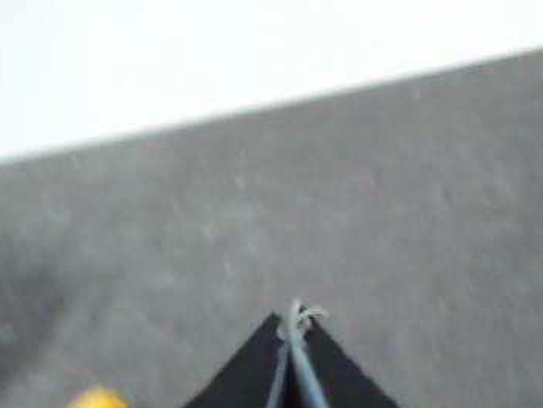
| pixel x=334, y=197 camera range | 56 centimeters |
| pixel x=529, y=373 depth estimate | 34 centimeters |
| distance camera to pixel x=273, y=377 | 10 centimeters |
